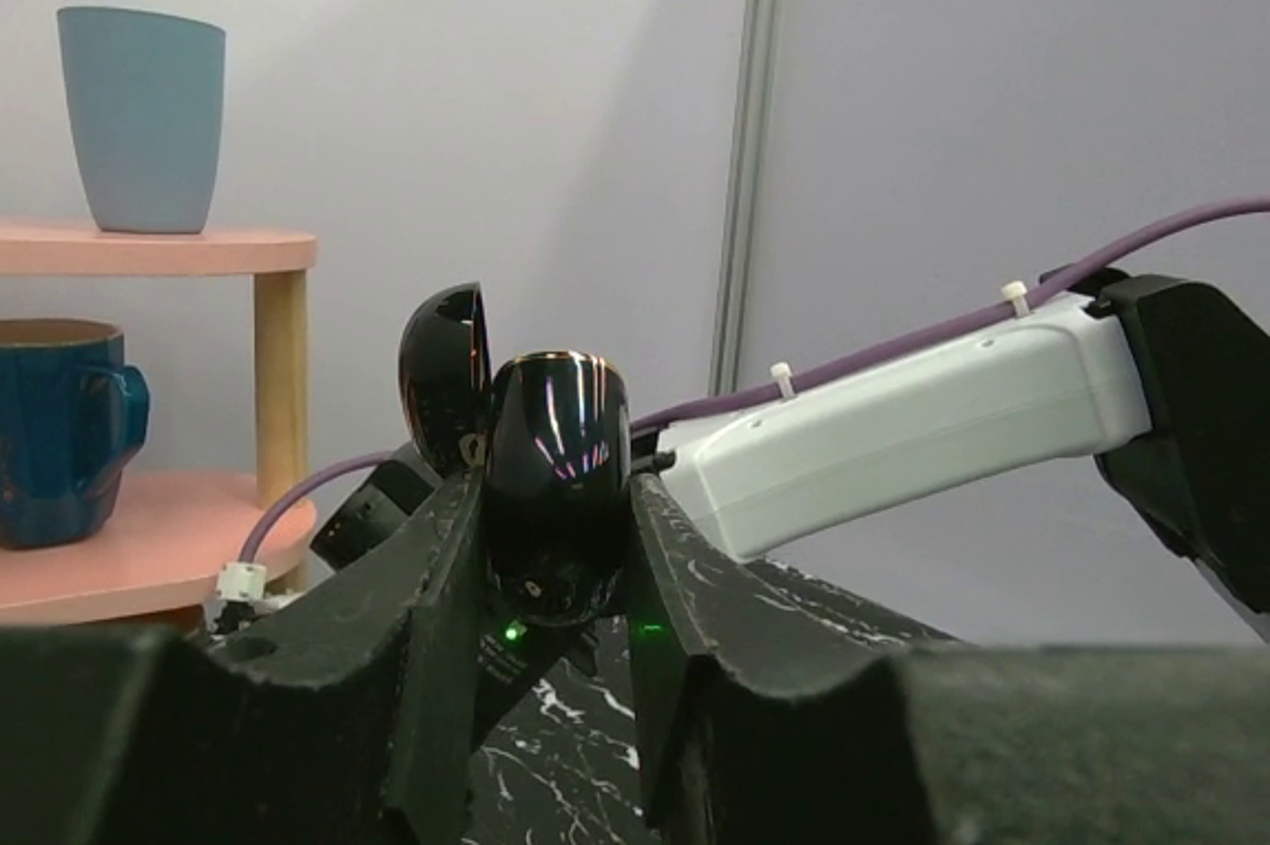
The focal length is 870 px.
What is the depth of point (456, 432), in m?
0.14
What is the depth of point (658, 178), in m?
0.98
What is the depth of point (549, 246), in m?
0.91
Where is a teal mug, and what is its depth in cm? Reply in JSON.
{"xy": [47, 408], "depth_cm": 42.5}
